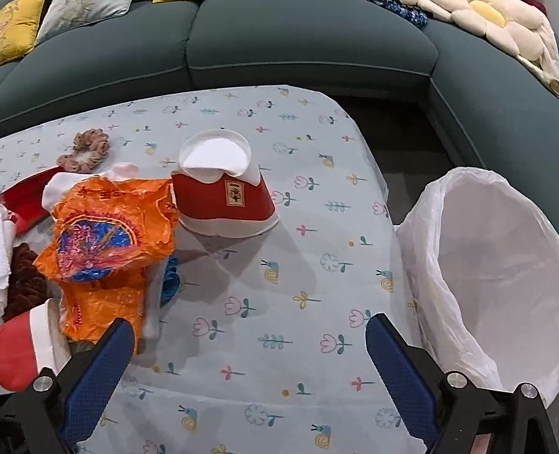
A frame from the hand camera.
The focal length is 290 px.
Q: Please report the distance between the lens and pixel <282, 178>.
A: 11.2 inches
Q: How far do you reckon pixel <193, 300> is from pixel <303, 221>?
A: 4.6 inches
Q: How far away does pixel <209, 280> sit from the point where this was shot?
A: 9.0 inches
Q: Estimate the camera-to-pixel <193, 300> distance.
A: 8.7 inches
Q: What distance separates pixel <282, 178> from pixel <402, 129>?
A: 36.4 inches
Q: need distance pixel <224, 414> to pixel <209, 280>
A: 4.2 inches
